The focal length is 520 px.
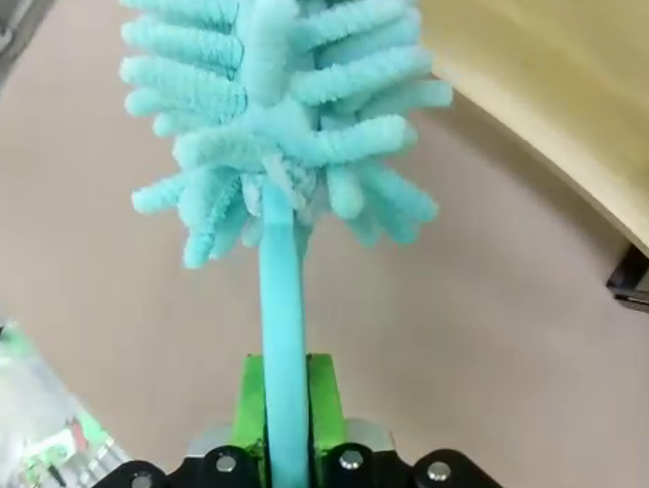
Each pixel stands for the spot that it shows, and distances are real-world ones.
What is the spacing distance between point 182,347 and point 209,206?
1.137ft

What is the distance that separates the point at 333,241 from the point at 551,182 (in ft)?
0.571

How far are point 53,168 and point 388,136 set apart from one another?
48.3cm

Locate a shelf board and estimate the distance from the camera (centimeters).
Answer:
(586,83), 21.2 centimeters

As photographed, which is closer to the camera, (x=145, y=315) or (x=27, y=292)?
(x=145, y=315)

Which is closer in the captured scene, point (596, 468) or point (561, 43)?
point (561, 43)

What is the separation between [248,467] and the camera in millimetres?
96

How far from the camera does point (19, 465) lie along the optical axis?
1.803ft

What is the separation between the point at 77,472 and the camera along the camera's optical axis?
617mm

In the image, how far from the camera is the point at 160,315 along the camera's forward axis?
1.450 feet

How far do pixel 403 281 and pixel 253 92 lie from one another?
0.999ft

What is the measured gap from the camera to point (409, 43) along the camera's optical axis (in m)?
0.108

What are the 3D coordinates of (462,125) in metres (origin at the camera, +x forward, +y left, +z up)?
(0.381, -0.106, 0.090)

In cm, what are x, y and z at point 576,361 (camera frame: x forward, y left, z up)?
(35.3, -19.2, -8.5)

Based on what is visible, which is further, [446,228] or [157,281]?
[157,281]

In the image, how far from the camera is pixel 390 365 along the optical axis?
0.389 m

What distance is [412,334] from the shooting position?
0.386m

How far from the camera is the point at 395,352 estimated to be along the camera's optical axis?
0.389 metres
